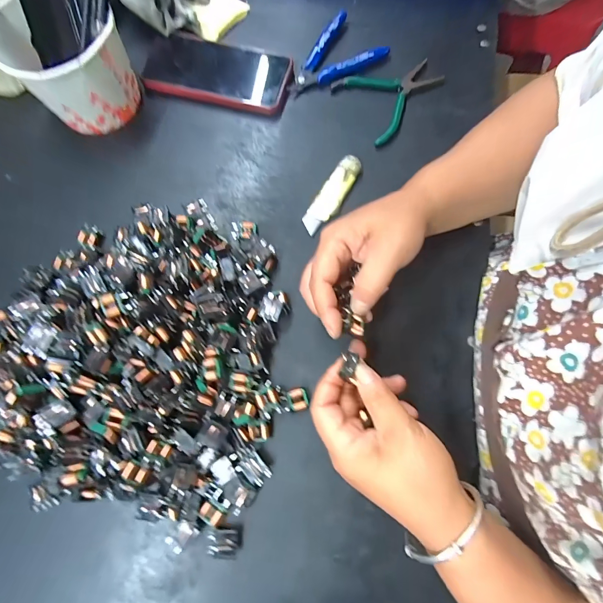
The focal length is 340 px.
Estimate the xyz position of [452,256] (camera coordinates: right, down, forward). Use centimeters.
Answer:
(17.7, -5.3, 39.3)

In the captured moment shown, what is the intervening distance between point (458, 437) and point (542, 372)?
11.6 centimetres

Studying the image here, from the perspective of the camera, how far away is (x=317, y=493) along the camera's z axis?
284 millimetres

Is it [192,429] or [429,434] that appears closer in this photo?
[429,434]

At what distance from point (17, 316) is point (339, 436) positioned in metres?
0.290

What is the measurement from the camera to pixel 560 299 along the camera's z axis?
0.204 metres

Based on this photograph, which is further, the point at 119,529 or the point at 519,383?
the point at 119,529

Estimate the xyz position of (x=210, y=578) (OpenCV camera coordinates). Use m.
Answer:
(-0.072, 0.218, 0.264)

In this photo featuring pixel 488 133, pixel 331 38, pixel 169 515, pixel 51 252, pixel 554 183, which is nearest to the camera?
pixel 554 183

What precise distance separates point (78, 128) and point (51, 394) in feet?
0.935

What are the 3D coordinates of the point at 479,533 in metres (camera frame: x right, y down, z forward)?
(0.107, 0.139, 0.202)

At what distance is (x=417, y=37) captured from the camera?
0.401m

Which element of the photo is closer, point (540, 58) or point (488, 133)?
point (488, 133)

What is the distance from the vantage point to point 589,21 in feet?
2.419

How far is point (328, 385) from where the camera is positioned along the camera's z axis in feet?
0.799

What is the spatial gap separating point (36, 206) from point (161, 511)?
0.324 meters

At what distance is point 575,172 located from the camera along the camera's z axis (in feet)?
0.661

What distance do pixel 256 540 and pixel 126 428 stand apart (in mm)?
139

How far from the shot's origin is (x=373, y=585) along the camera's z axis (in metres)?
0.260

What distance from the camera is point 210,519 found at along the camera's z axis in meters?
0.267

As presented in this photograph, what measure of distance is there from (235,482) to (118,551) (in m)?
0.111

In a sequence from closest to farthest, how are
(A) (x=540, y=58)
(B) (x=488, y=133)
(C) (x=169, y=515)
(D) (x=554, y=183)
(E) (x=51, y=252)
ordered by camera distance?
(D) (x=554, y=183) < (C) (x=169, y=515) < (B) (x=488, y=133) < (E) (x=51, y=252) < (A) (x=540, y=58)

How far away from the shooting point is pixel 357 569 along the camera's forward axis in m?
0.265
